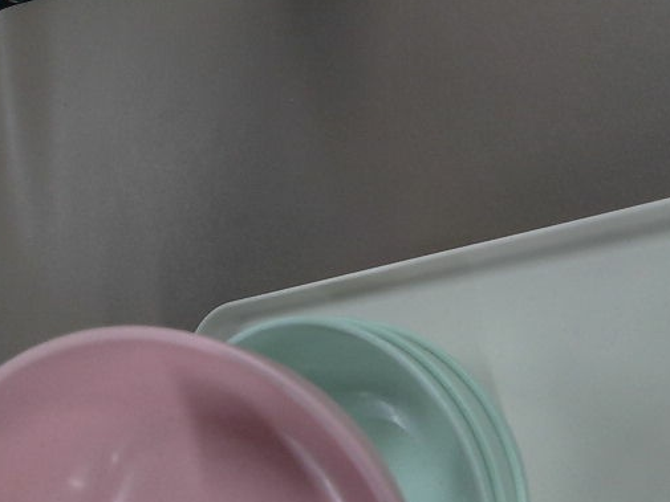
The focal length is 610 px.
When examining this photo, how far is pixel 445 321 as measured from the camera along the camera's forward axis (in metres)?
0.275

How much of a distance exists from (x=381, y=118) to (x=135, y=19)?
207 millimetres

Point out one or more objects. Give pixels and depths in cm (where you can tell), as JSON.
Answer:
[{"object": "pink bowl", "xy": [142, 470], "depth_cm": 19.8}, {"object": "green bowls", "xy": [407, 429]}]

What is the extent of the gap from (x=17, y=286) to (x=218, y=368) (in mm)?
315

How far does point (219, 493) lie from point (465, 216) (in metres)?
0.159

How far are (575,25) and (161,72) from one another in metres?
0.252

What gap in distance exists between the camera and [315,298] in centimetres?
31.1

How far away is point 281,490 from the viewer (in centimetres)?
18.7

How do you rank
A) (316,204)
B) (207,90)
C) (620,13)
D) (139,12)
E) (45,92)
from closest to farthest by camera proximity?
(620,13) → (316,204) → (207,90) → (139,12) → (45,92)

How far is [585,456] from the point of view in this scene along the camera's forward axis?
238 mm

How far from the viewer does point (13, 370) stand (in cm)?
18.6

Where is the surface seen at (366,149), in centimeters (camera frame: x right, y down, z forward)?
(1.6, -5.2, 31.1)

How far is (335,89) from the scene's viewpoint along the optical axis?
0.326m

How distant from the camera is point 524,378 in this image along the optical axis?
0.255 m

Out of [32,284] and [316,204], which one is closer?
[316,204]

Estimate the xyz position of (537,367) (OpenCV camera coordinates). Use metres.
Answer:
(0.085, 0.049, 0.252)

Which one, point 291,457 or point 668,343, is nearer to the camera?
point 291,457

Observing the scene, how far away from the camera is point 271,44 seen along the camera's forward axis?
0.353 metres
